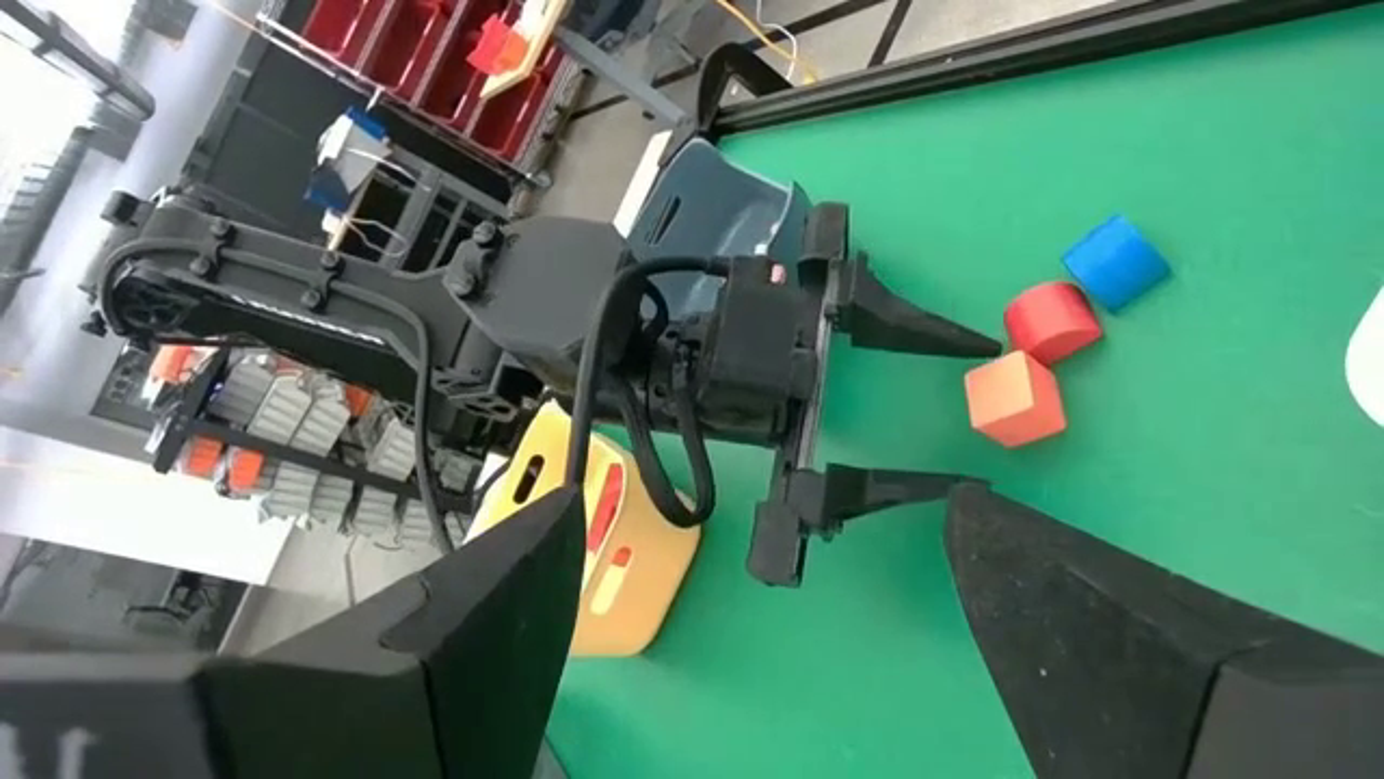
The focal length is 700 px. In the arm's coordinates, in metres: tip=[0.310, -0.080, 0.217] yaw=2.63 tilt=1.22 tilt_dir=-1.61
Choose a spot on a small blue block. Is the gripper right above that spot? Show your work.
Small blue block: at (1116, 267)
Spot straight below the gripper: (1281, 705)
Gap right in the image ≈ 0.018 m, ignoring height (the point only appears left of the landing spot because of the viewpoint)
Gap up in the image ≈ 0.174 m
Image right, in the arm's axes = (cos(yaw), sin(yaw)) = (cos(2.63), sin(2.63)) = (-0.872, 0.490)
Image up, in the arm's axes = (-sin(yaw), cos(yaw)) = (-0.490, -0.872)
Move = gap right × image right + gap up × image up = 0.018 × (-0.872, 0.490) + 0.174 × (-0.490, -0.872) = (-0.101, -0.143) m
Target = tip + move = (0.310, -0.080) + (-0.101, -0.143) = (0.209, -0.223) m
Length of the move = √((-0.101)² + (-0.143)²) = 0.175 m
Lined up (within 0.02 m)? 0.175 ≥ 0.02, so no
